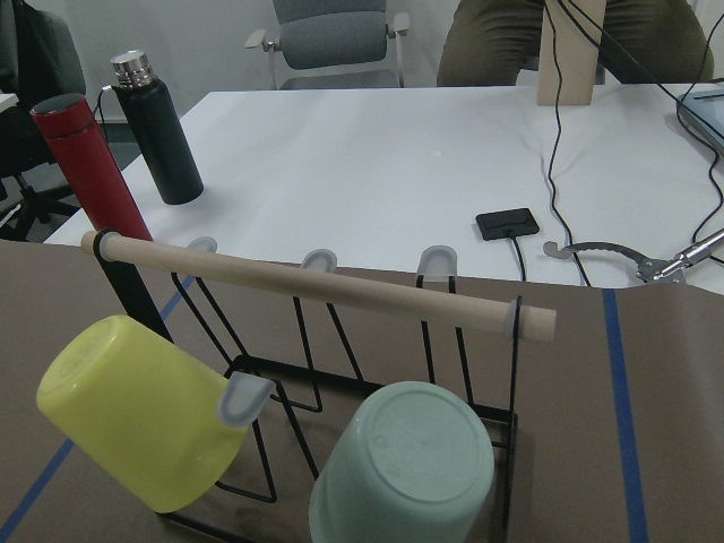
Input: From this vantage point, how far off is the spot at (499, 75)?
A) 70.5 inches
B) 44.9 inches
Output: B) 44.9 inches
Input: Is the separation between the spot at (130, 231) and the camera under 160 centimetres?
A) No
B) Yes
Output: B) Yes
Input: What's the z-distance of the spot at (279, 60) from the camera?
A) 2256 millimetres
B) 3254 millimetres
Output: A) 2256 millimetres
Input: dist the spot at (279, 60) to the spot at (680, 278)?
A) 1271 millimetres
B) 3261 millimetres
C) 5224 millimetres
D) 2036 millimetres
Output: D) 2036 millimetres
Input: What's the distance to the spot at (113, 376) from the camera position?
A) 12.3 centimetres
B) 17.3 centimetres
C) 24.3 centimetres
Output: C) 24.3 centimetres
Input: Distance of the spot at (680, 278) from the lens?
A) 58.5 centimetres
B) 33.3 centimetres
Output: A) 58.5 centimetres
